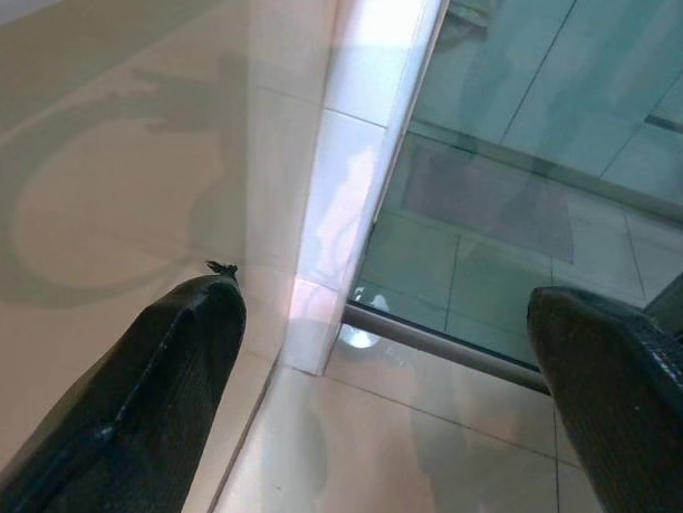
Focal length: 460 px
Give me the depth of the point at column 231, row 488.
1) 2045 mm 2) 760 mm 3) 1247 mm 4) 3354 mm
2)

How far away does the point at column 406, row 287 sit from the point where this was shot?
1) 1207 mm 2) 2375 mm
1)

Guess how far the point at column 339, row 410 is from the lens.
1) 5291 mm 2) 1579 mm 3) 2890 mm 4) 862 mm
4)

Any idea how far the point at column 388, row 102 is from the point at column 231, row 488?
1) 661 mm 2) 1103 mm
1)

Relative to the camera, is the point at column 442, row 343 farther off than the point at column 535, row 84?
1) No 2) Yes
2)

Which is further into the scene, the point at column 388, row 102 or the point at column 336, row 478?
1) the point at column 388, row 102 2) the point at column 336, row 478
2)

